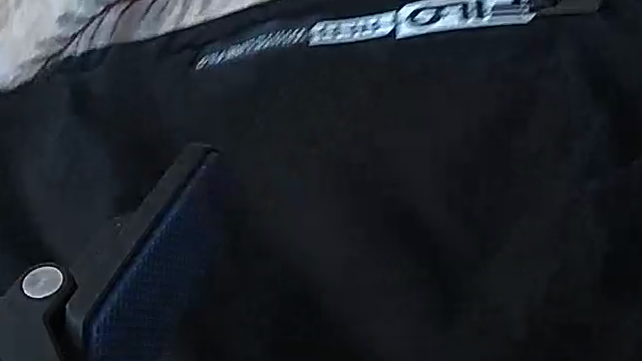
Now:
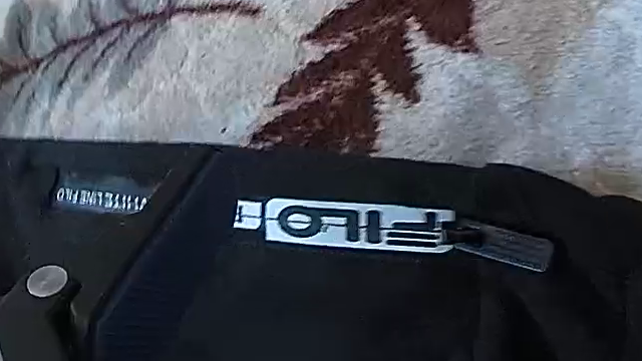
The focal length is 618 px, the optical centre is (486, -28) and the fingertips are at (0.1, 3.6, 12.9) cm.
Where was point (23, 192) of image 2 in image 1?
[164, 68]
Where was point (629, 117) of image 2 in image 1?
out of view
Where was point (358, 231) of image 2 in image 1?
[468, 14]
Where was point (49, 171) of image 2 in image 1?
[188, 50]
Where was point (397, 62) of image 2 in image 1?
out of view
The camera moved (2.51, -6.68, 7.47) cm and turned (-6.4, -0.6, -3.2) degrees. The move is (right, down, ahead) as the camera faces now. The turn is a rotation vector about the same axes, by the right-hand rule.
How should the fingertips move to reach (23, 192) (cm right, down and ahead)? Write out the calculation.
Same point in image 1: (164, 68)
Lens distortion: too large to triangulate
Depth by eye ≈ 15.3 cm
Right of the camera ≈ -15.4 cm
Down from the camera ≈ 7.3 cm
Offset = (right, down, depth) - fingertips = (-15.4, 7.3, 15.3) - (0.1, 3.6, 12.9) = (-15.5, 3.7, 2.4) cm
Between the fingers? no
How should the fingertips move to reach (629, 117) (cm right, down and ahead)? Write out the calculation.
Same point in image 1: out of view, so can't triangulate
Depth by eye ≈ 13.8 cm
Right of the camera ≈ 3.3 cm
Down from the camera ≈ 3.4 cm
Offset = (right, down, depth) - fingertips = (3.3, 3.4, 13.8) - (0.1, 3.6, 12.9) = (3.2, -0.2, 0.9) cm
Between the fingers? maybe
